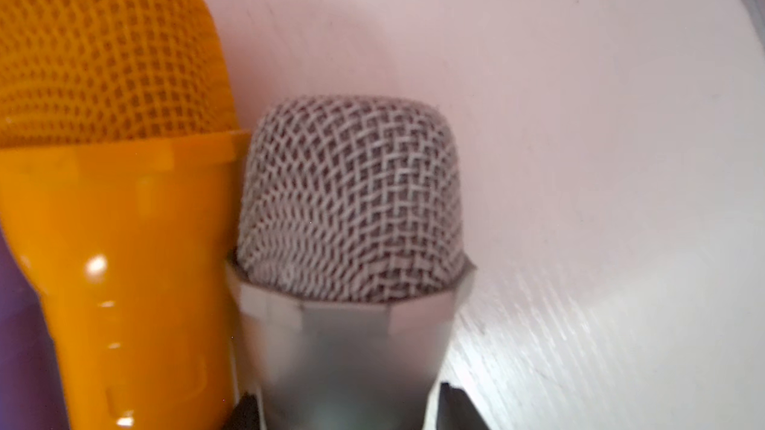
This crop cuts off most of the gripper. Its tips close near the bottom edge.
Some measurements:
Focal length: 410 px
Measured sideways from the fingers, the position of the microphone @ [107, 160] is 37 mm to the left.
